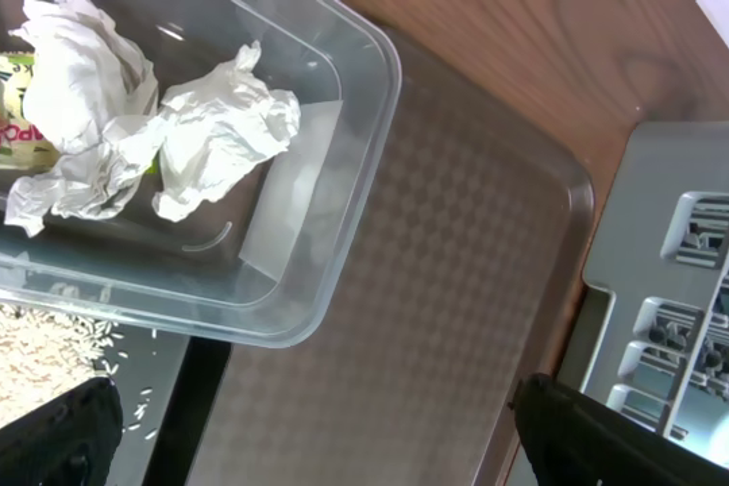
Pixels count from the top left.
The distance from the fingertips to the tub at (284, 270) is 0.11 m.
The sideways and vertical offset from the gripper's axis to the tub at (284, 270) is 0.01 m to the left and 0.03 m down.
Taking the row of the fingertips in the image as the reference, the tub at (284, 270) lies above it.
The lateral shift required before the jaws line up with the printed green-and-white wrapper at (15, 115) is 0.13 m to the left.
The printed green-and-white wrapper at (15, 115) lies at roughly 0.19 m from the camera.
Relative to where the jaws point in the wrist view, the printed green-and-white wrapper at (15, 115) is 0.04 m up.
